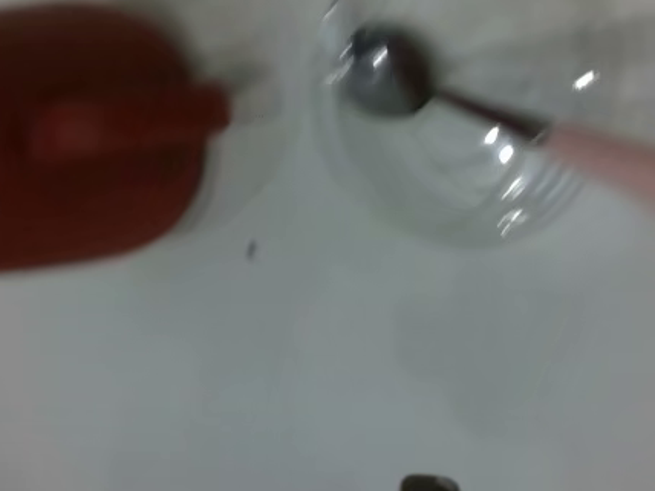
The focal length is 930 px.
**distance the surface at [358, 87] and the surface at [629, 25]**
about 8.3 cm

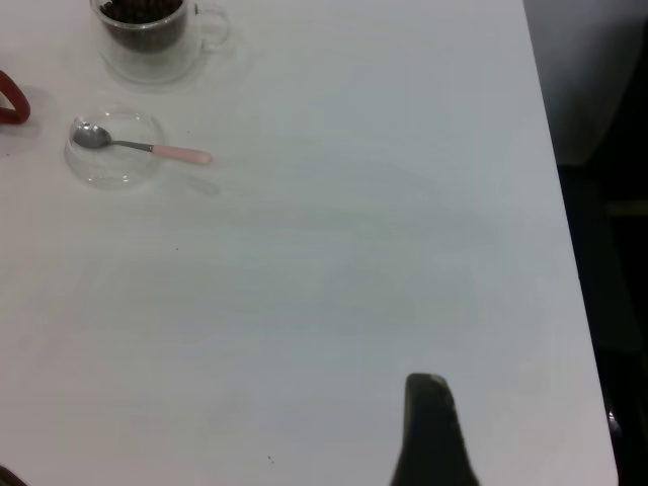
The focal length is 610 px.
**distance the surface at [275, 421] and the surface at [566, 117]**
about 77.1 cm

